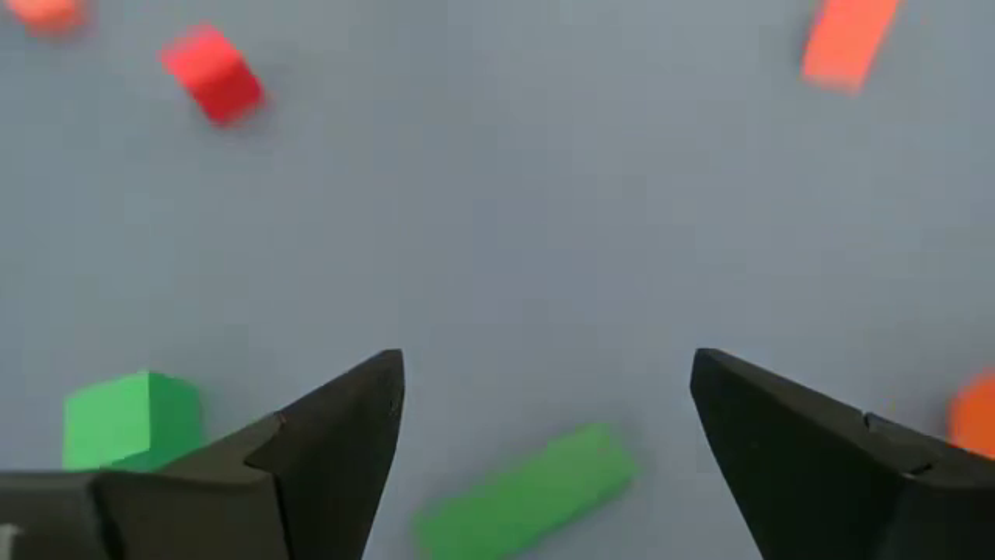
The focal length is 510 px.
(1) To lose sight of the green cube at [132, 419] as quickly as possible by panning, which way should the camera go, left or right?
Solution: right
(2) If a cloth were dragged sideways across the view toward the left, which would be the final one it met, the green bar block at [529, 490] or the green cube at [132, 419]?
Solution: the green cube
